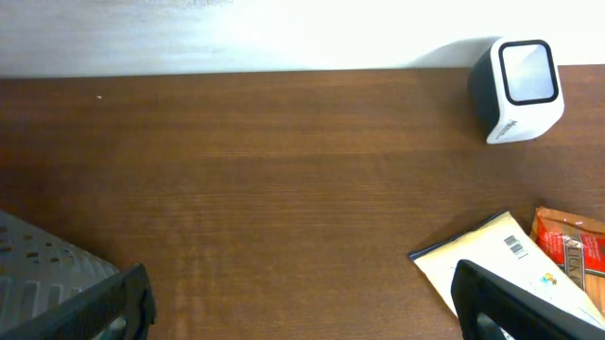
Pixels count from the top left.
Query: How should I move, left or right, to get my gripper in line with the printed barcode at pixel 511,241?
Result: right
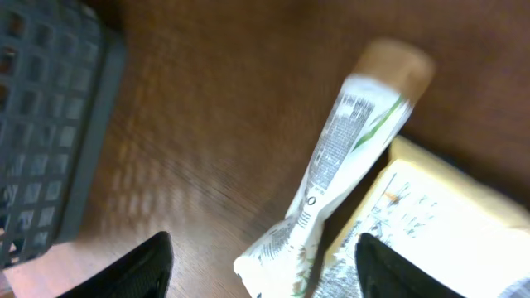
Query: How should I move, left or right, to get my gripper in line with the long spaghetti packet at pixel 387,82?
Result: right
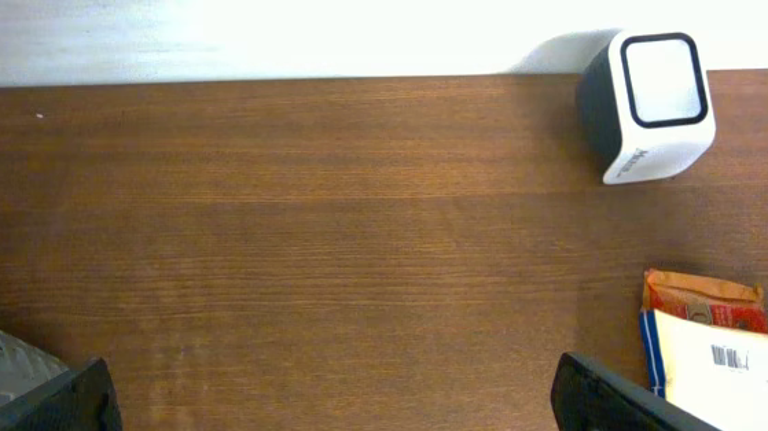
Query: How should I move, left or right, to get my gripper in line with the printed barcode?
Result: right
